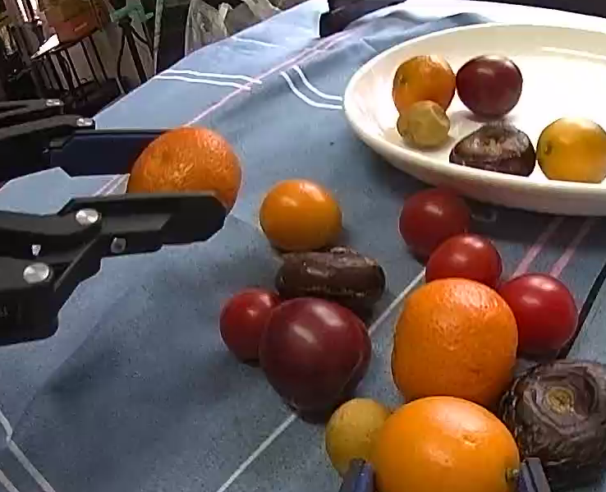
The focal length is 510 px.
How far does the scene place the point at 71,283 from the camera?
129 millimetres

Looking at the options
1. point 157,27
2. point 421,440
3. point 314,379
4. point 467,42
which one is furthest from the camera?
point 157,27

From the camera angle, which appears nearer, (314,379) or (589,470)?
(589,470)

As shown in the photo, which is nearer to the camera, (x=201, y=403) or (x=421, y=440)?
(x=421, y=440)

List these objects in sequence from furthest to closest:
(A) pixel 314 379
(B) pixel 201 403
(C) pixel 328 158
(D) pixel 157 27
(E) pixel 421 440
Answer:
(D) pixel 157 27, (C) pixel 328 158, (B) pixel 201 403, (A) pixel 314 379, (E) pixel 421 440

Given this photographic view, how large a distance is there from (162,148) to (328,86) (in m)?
0.251

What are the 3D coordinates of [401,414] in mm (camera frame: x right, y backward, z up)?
(23, -117, -41)

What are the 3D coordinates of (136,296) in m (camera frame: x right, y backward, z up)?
(-0.087, -0.253, -0.022)

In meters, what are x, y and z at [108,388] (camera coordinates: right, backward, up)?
(-0.091, -0.211, -0.058)

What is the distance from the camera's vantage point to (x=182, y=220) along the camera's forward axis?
0.161 m

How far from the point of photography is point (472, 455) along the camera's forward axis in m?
0.101

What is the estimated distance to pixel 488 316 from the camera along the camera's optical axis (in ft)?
0.464

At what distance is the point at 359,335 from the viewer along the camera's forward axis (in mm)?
163

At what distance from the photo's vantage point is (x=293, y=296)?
0.636 ft

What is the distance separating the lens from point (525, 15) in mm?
473

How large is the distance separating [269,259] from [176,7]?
1.712m

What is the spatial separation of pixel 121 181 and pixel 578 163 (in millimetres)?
313

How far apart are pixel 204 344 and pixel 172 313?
3.0cm

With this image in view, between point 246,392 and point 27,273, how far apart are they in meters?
0.103

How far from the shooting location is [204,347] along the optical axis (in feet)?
0.702

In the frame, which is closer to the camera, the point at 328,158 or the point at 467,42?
the point at 328,158

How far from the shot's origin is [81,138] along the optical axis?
0.181 metres

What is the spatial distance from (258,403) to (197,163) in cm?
9.0
